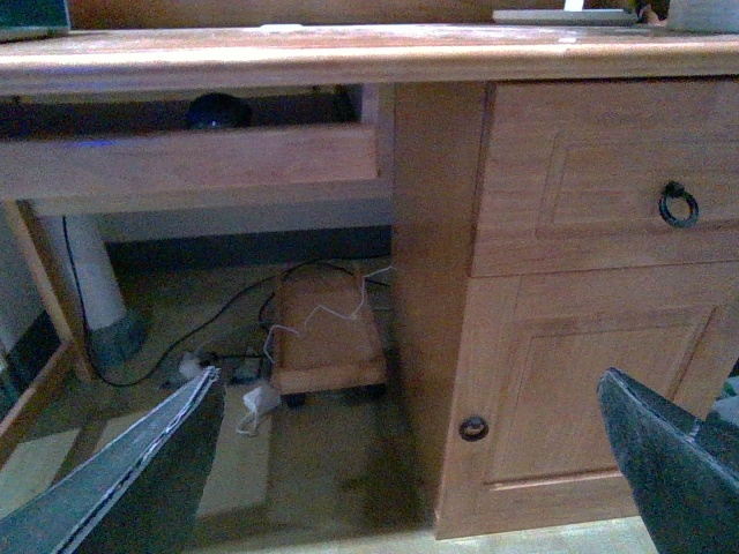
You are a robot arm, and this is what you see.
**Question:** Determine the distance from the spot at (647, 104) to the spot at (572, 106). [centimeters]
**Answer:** ~7.2 centimeters

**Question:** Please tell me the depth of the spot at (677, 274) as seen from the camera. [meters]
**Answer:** About 0.528 meters from the camera.

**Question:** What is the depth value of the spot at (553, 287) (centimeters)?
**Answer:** Maybe 51.9 centimeters.

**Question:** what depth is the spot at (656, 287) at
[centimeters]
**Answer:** Looks like 53.7 centimeters.

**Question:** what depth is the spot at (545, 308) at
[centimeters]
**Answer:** I'd estimate 53.5 centimeters.

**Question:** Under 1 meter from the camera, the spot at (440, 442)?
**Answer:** yes

